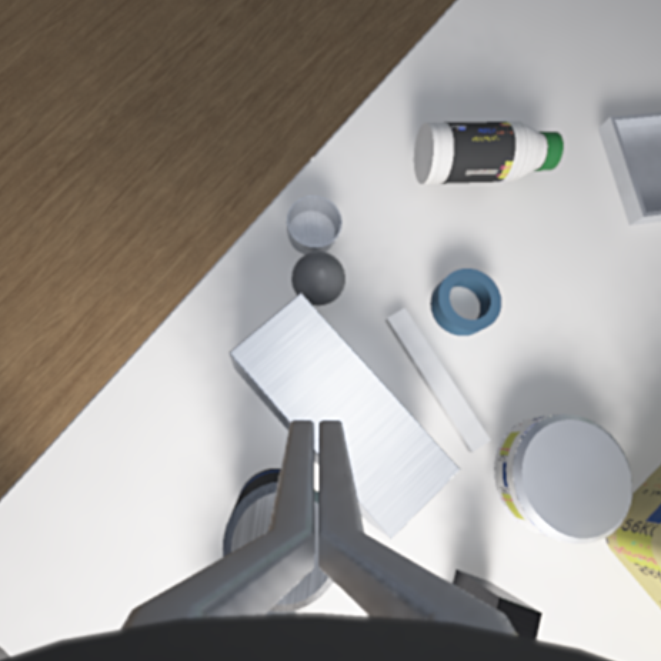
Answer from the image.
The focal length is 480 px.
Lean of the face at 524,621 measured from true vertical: 90 degrees
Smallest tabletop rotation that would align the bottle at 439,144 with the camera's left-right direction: 6 degrees
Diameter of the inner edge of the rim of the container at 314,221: 40 millimeters
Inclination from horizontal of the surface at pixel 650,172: 0 degrees
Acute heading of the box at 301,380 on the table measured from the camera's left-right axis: 48 degrees
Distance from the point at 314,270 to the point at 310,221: 66 millimeters
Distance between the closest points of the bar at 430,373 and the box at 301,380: 33 millimeters
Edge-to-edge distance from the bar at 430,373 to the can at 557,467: 9 millimeters
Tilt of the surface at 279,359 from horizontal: 0 degrees
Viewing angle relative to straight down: 16 degrees
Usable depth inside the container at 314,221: 19 millimeters
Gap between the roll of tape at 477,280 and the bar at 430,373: 19 millimeters
